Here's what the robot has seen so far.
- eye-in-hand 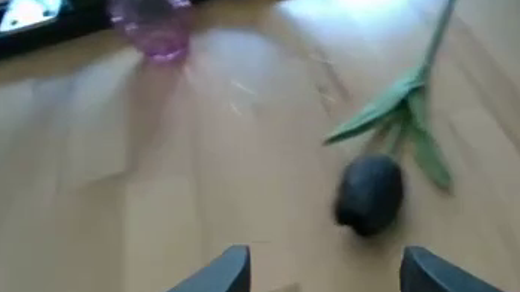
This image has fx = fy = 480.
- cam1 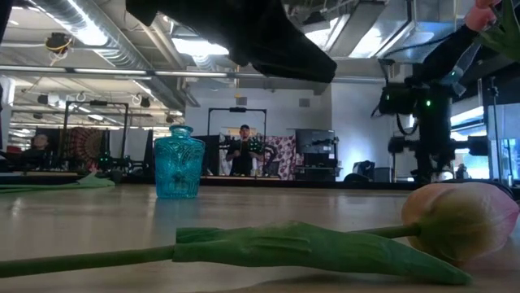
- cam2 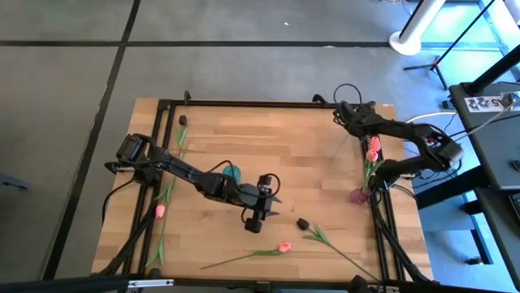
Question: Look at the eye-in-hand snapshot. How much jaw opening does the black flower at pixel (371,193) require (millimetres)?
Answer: 34 mm

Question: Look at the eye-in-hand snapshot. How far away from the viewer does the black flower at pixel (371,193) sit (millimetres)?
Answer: 241 mm

